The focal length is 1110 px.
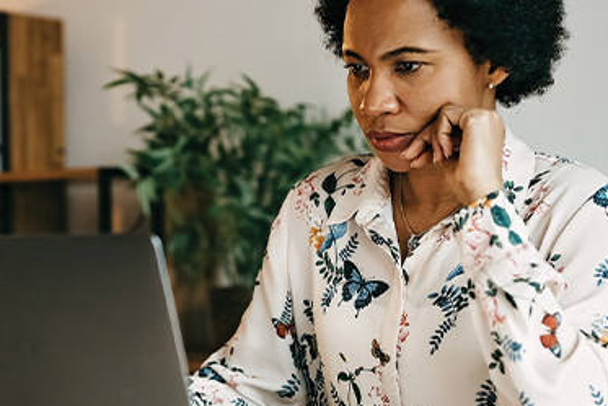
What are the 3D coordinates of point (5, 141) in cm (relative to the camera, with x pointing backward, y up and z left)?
(-302, 17, 83)

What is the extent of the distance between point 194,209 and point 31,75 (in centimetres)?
79

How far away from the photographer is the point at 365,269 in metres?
1.48

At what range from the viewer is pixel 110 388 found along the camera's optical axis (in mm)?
855

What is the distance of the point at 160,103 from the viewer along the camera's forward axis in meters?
2.71

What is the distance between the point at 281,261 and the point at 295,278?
0.03 meters

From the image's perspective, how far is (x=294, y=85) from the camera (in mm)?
2718

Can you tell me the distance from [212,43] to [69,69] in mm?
531

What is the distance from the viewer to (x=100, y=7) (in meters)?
3.08

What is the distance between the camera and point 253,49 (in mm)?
2795

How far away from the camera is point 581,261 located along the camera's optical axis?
1273mm

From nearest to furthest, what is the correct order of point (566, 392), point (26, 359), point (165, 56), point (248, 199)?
1. point (26, 359)
2. point (566, 392)
3. point (248, 199)
4. point (165, 56)

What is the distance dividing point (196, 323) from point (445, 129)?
4.72 ft

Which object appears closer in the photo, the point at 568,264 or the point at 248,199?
the point at 568,264

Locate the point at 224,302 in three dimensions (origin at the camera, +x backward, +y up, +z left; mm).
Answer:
(-2443, -220, 176)

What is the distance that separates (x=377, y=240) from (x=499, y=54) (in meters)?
0.29

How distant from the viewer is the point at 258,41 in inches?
110

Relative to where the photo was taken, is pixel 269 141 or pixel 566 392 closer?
pixel 566 392

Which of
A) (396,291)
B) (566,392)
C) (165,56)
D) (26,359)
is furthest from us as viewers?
(165,56)

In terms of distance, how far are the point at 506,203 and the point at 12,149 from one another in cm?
211

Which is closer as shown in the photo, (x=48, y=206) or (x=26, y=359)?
(x=26, y=359)

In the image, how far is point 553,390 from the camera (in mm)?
1102

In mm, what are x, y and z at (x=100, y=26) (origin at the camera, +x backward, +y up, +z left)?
(-3089, 497, 574)
